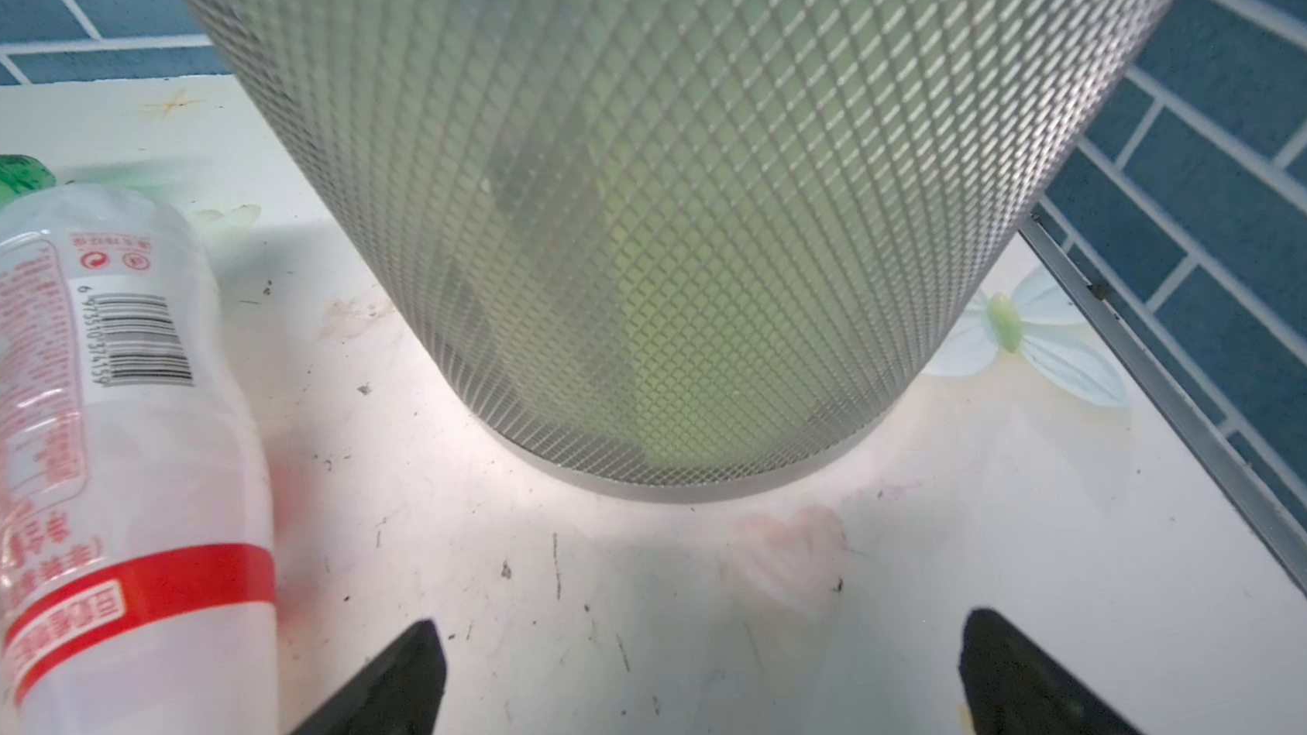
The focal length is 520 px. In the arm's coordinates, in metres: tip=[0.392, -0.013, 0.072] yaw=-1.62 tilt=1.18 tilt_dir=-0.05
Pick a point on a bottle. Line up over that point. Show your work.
Bottle: at (118, 458)
Spot straight below the gripper: (689, 705)
Offset right in the image ≈ -0.138 m
Offset up in the image ≈ 0.040 m
Image right, in the arm's axes = (cos(yaw), sin(yaw)) = (cos(-1.62), sin(-1.62)) = (-0.049, -0.999)
Image up, in the arm's axes = (-sin(yaw), cos(yaw)) = (0.999, -0.049)
Move = offset right · image right + offset up · image up = -0.138 · (-0.049, -0.999) + 0.040 · (0.999, -0.049) = (0.047, 0.136) m
New position = tip + move = (0.392, -0.013) + (0.047, 0.136) = (0.439, 0.123) m
Length of the move = √(0.047² + 0.136²) = 0.144 m
Lined up already (within 0.02 m)? 0.144 ≥ 0.02, so no
